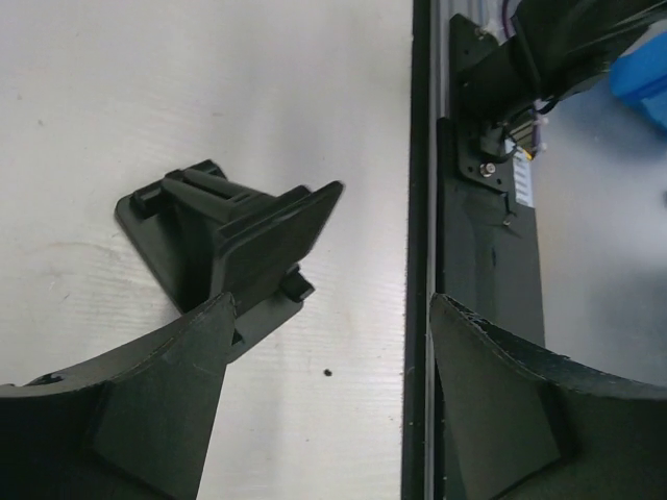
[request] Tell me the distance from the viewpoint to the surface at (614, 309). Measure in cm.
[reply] Roughly 47.6 cm
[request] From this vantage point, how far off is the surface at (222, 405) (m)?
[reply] Roughly 0.240 m
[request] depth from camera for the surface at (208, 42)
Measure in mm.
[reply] Roughly 290 mm
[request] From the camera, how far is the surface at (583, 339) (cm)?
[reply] Roughly 43.2 cm
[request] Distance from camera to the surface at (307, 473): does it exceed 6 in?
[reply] Yes
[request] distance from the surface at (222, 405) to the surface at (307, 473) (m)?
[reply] Roughly 0.071 m
